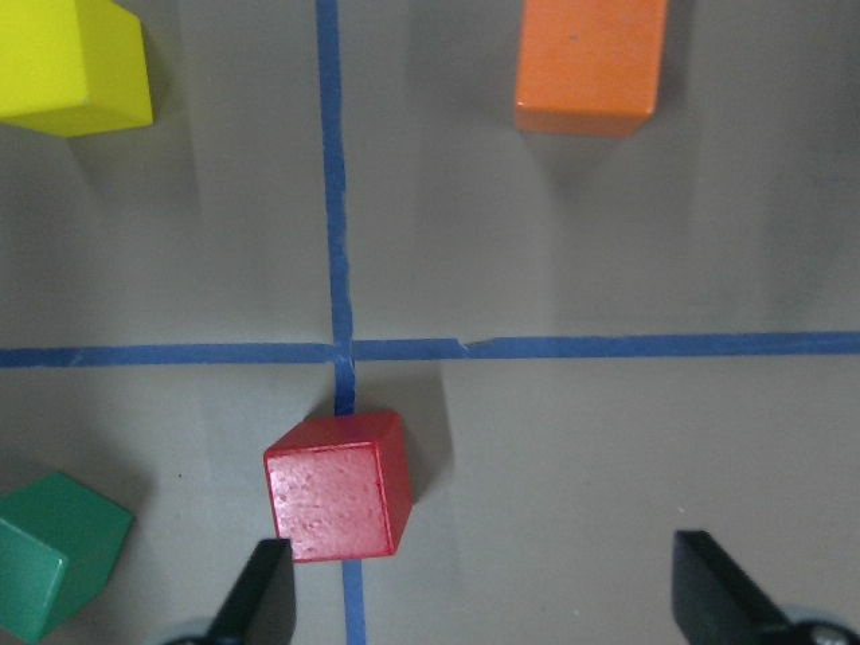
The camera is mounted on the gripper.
[request] Seen from the camera, does reaching the red block located at x=336, y=470 from its right put the hand between the yellow cube located at x=73, y=61 and the red block located at x=336, y=470?
A) yes
B) no
[reply] B)
[request] If the yellow cube located at x=73, y=61 were in the middle of the frame, which direction, left or right, would the camera turn to put the red block located at x=336, y=470 there instead?
A) left
B) right
[reply] B)
[request] If the gripper pulled the green cube located at x=63, y=531 sideways toward itself, which way would the green cube located at x=63, y=531 slide, left or right, from the camera's view?
A) right
B) left
[reply] A)
[request] As the camera sees it, are both 'the gripper isn't left of the green cube located at x=63, y=531' and 'the green cube located at x=63, y=531 isn't right of the gripper' true?
A) no
B) yes
[reply] B)
